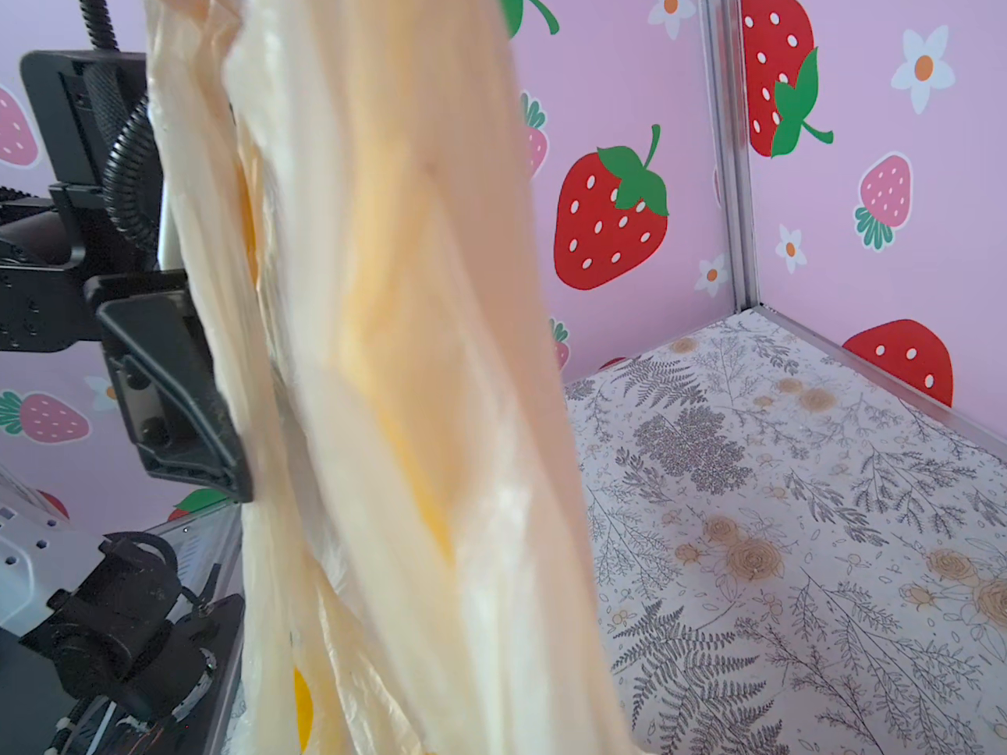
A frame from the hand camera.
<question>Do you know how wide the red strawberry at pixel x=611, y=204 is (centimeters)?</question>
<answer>16.1 cm</answer>
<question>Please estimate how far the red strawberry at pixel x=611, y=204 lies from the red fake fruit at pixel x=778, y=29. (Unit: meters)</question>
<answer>0.266 m</answer>
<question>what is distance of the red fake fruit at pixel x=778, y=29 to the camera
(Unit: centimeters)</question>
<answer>59.3 cm</answer>
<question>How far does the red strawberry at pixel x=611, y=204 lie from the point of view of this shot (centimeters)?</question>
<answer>73.1 cm</answer>
